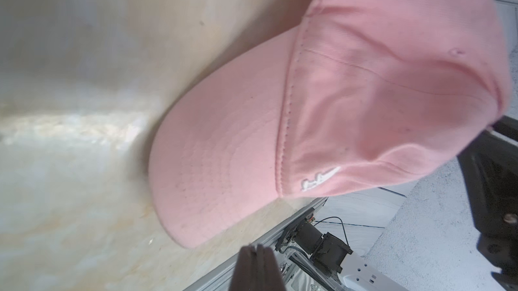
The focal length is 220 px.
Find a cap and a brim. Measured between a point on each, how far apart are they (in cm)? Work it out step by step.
Cap: at (351, 104), depth ≈ 12.2 cm
Brim: at (213, 162), depth ≈ 12.0 cm
Gap in the image plane ≈ 8.3 cm
Depth gap = 12.2 - 12.0 = 0.2 cm
Straight-line distance = √(gap in the image plane² + depth gap²) = √(8.3² + 0.2²) = 8.3 cm
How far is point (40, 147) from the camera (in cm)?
7.9
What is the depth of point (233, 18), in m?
0.11
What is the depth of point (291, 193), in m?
0.13
